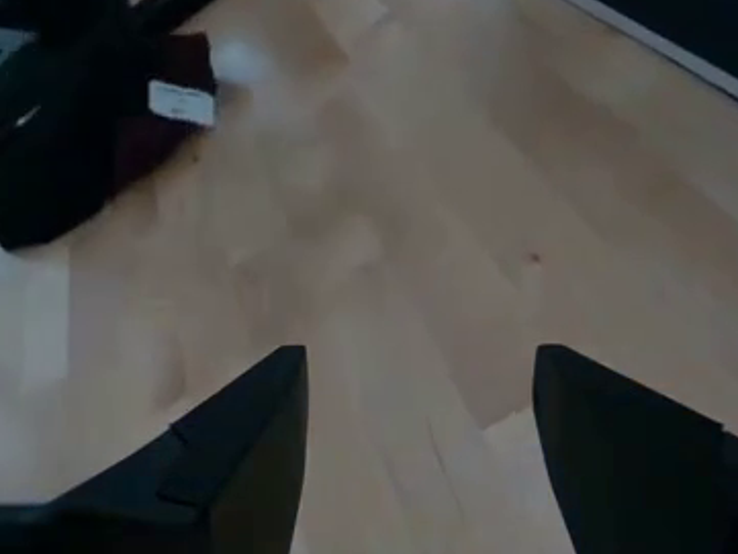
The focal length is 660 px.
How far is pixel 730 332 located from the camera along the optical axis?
9.58 inches

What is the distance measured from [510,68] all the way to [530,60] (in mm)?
12

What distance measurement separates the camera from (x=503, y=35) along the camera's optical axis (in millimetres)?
405

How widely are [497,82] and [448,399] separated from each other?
0.197 metres

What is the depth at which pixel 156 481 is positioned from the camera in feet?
0.205

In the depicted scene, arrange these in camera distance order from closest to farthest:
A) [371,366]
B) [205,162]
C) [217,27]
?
[371,366] < [205,162] < [217,27]

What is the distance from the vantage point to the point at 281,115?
478 mm

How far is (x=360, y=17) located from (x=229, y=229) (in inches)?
7.98

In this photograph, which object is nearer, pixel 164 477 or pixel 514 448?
pixel 164 477

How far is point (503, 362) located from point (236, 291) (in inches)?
6.94

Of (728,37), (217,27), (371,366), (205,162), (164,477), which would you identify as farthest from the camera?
(217,27)

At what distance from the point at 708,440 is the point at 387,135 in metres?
0.350

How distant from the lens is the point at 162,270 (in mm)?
440

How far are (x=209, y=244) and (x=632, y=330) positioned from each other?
270 mm

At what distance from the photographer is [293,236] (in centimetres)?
39.3

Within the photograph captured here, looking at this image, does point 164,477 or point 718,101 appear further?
point 718,101

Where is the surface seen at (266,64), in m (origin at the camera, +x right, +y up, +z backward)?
(-0.083, 0.173, -0.535)

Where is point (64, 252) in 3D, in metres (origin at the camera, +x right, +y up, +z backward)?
(-0.241, 0.020, -0.519)

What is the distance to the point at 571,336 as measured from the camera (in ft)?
0.894

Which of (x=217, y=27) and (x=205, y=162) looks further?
(x=217, y=27)

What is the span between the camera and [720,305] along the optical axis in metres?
0.250

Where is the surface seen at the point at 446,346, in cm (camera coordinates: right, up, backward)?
(3.4, -3.1, -29.9)

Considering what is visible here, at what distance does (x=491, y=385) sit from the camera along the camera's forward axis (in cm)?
27.7
